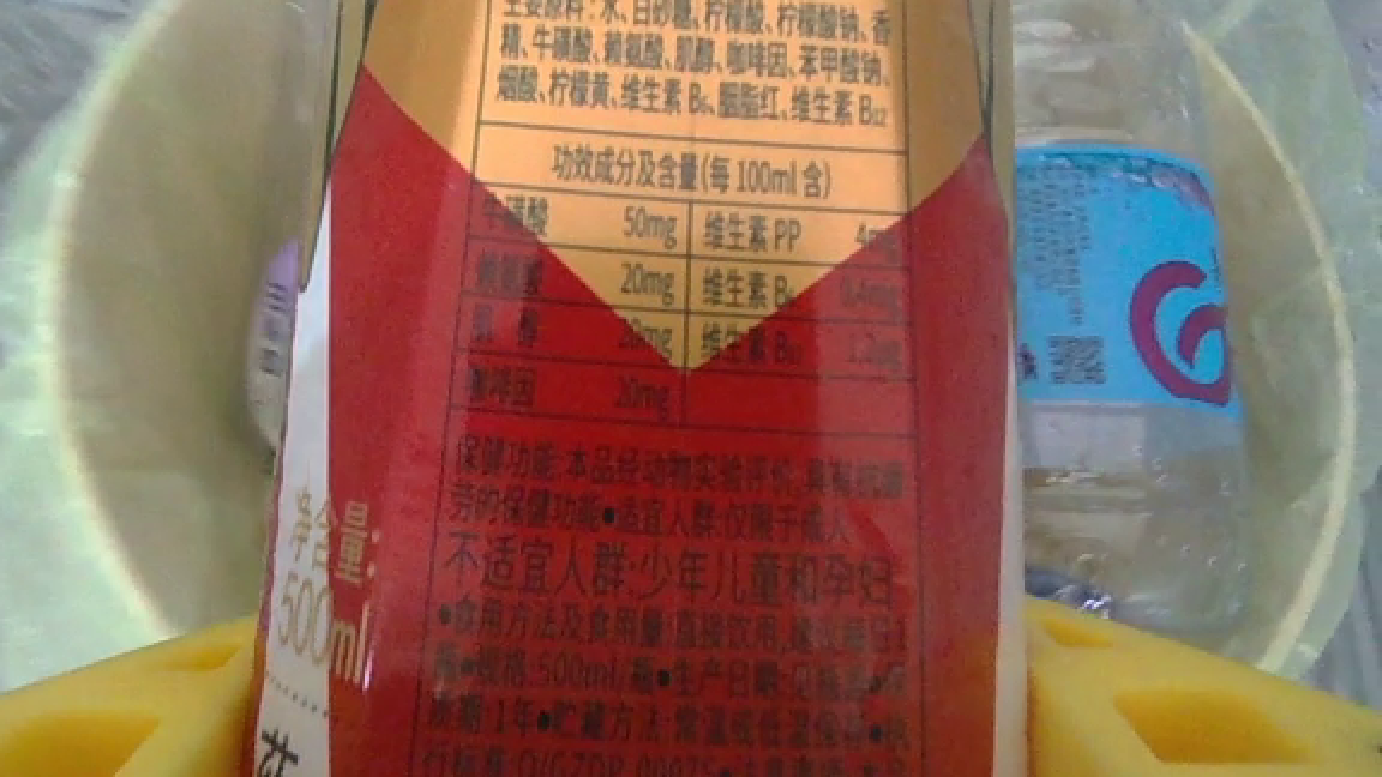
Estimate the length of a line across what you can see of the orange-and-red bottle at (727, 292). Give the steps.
Actual size ≈ 4.9 cm
Edge pixels: (329, 292), (1011, 292)
Apparent size = 1011 - 329 = 682 px
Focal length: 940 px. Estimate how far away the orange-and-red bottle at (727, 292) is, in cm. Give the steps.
Depth = focal length · actual size / apparent size = 940 · 4.9 / 682 = 6.8 cm
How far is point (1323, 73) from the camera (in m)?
0.20
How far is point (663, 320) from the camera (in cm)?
6.2
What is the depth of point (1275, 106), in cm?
20.5
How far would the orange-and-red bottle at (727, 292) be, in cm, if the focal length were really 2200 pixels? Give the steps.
Depth = focal length · actual size / apparent size = 2200 · 4.9 / 682 = 15.8 cm
